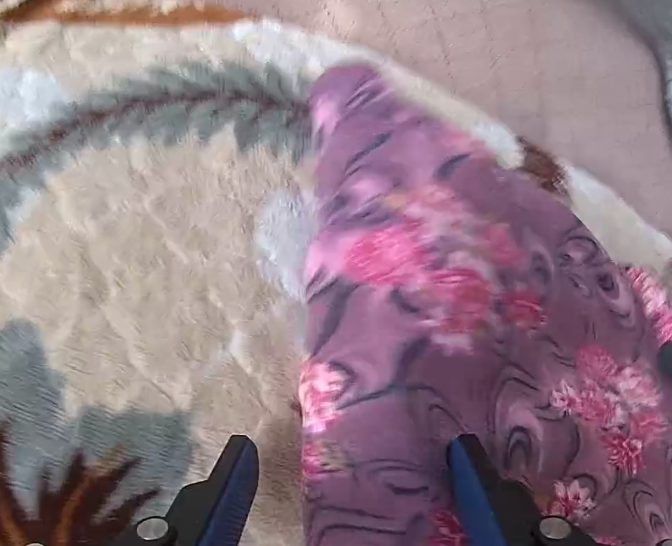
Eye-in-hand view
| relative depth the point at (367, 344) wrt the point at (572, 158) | -0.23 m |
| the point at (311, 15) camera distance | 0.27 m |
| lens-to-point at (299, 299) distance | 0.16 m |
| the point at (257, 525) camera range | 0.12 m |
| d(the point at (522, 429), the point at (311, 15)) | 0.29 m |
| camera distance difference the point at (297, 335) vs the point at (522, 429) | 0.04 m |
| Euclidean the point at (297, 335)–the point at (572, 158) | 0.33 m |
